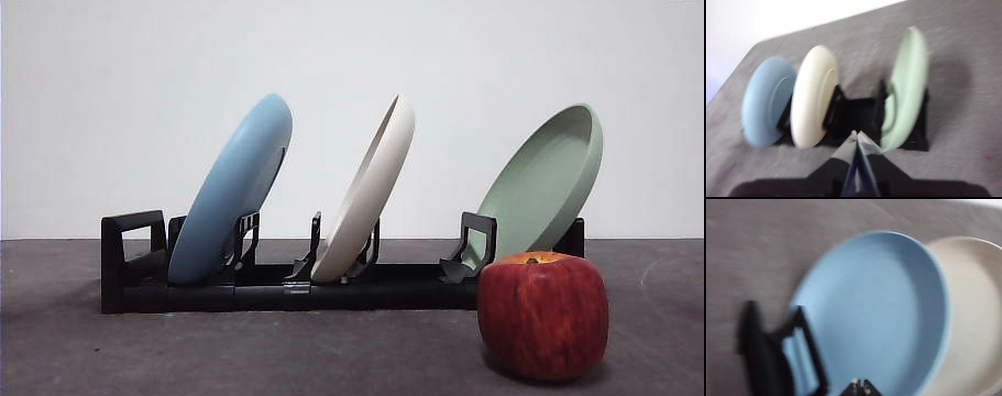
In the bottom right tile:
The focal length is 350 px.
Operator: For alignment with the cream-white plate at (987,320), what lateral step should the arm take? No need to be exact. Tell me briefly.
Robot: Just about 145 mm right.
Operator: With 400 mm more along my pointing direction, would I still be short of the blue plate at (874,317)?
Robot: No
Operator: Where does the blue plate at (874,317) sit, left or right, with respect to the gripper? Tell me briefly.
Robot: Right, as far as I can tell.
Operator: Approach-axis distance from fingertips to the cream-white plate at (987,320), please. No need to be exact. Tell me briefly.
Robot: Approx. 260 mm.
